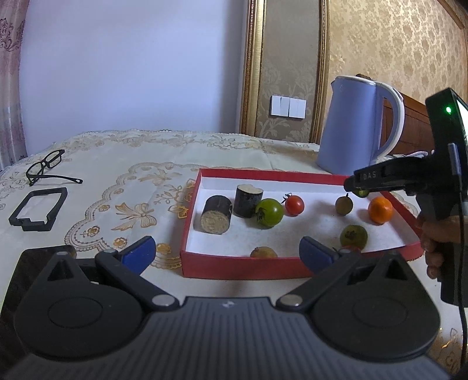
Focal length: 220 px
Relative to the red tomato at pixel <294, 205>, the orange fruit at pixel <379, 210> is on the right in the image.
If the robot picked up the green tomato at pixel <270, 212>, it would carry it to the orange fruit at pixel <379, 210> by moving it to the right in the frame.
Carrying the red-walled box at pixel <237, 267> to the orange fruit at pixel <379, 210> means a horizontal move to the right in the frame.
